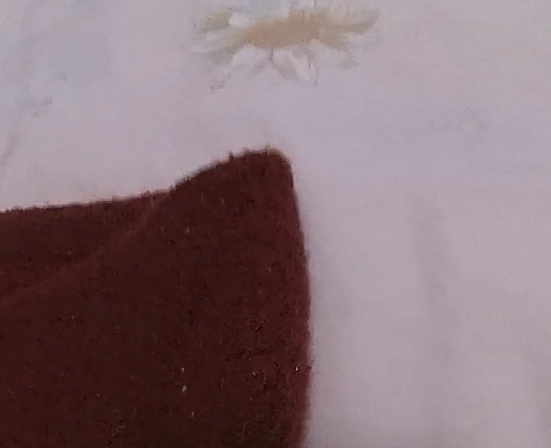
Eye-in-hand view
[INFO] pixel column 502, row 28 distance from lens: 20.5 centimeters
